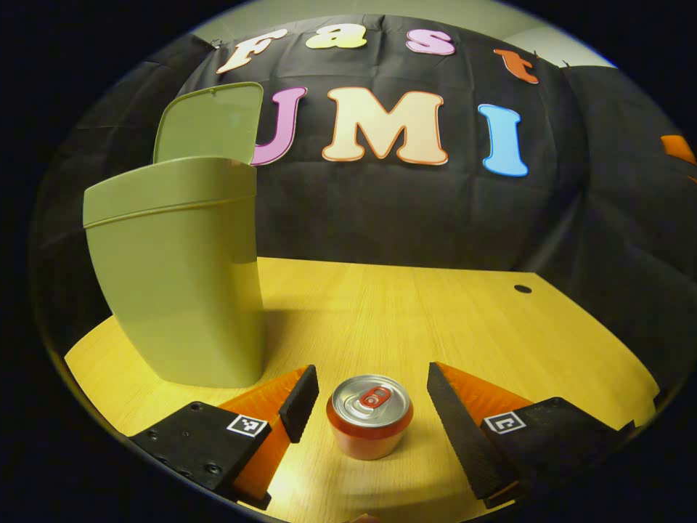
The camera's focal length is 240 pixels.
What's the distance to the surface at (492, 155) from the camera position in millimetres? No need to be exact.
Around 511 mm.
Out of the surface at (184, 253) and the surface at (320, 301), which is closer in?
The surface at (184, 253) is closer to the camera.
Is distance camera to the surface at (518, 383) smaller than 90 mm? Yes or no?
no
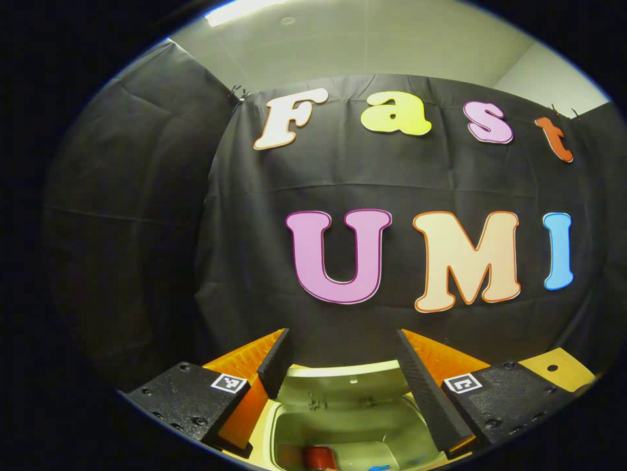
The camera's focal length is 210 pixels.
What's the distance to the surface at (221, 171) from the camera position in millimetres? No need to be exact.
Around 721 mm.
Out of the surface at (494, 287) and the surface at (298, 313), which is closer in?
The surface at (494, 287) is closer to the camera.
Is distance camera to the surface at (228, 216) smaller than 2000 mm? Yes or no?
yes
